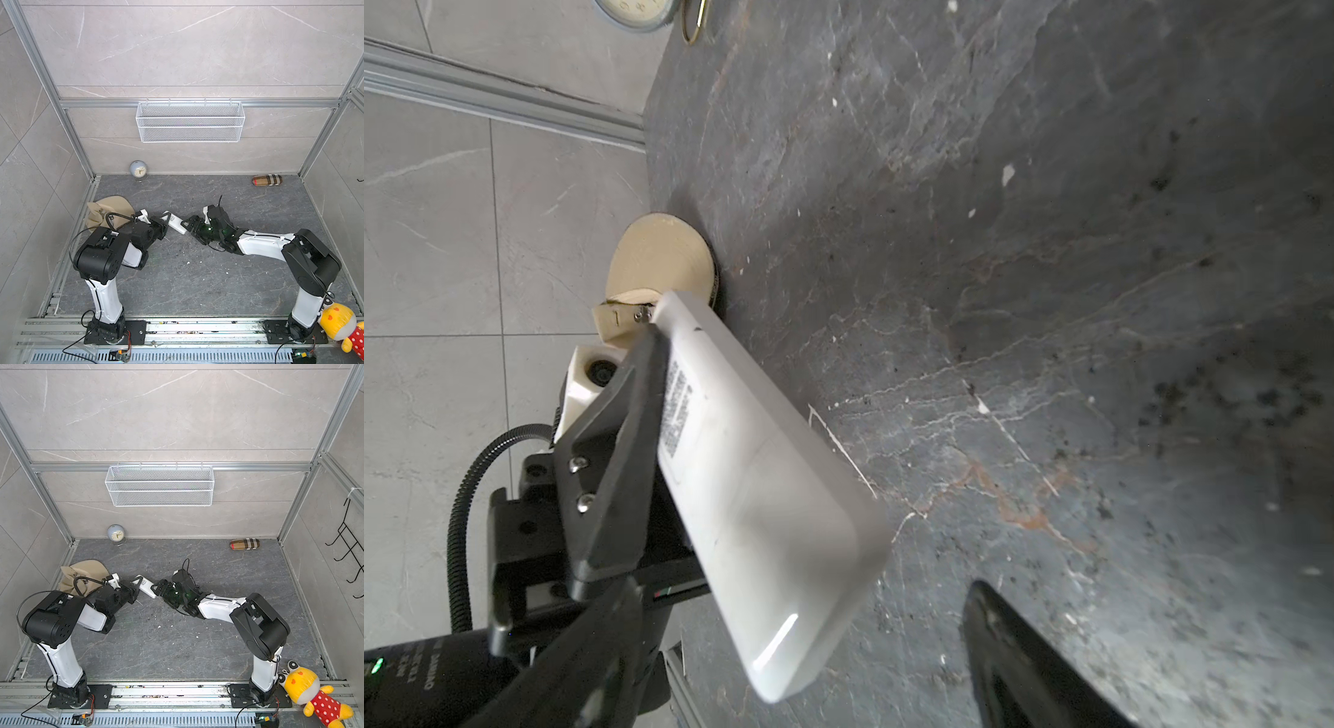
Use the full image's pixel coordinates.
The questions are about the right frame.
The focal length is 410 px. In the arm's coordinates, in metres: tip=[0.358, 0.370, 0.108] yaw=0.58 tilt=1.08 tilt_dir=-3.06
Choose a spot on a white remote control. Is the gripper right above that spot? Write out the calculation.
White remote control: pixel (749, 491)
Going straight down, the gripper lands at: (798, 597)
Error right in the picture ≈ -0.015 m
Error up in the picture ≈ 0.021 m
Picture right, in the arm's axes = (cos(yaw), sin(yaw)) = (cos(0.58), sin(0.58)) = (0.836, 0.548)
Picture up, in the arm's axes = (-sin(yaw), cos(yaw)) = (-0.548, 0.836)
Move = error right × picture right + error up × picture up = -0.015 × (0.836, 0.548) + 0.021 × (-0.548, 0.836) = (-0.024, 0.009) m
Goal = tip + move = (0.358, 0.370) + (-0.024, 0.009) = (0.334, 0.379) m
Distance to move = √((-0.024)² + 0.009²) = 0.026 m
Lined up (within 0.02 m)? 0.026 ≥ 0.02, so no
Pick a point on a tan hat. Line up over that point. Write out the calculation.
Tan hat: pixel (656, 259)
Going straight down, the gripper lands at: (798, 597)
Error right in the picture ≈ -0.350 m
Error up in the picture ≈ 0.141 m
Picture right, in the arm's axes = (cos(yaw), sin(yaw)) = (cos(0.58), sin(0.58)) = (0.836, 0.548)
Picture up, in the arm's axes = (-sin(yaw), cos(yaw)) = (-0.548, 0.836)
Move = error right × picture right + error up × picture up = -0.350 × (0.836, 0.548) + 0.141 × (-0.548, 0.836) = (-0.370, -0.074) m
Goal = tip + move = (0.358, 0.370) + (-0.370, -0.074) = (-0.012, 0.296) m
Distance to move = √((-0.370)² + (-0.074)²) = 0.377 m
Already lined up (within 0.02 m)? 0.377 ≥ 0.02, so no
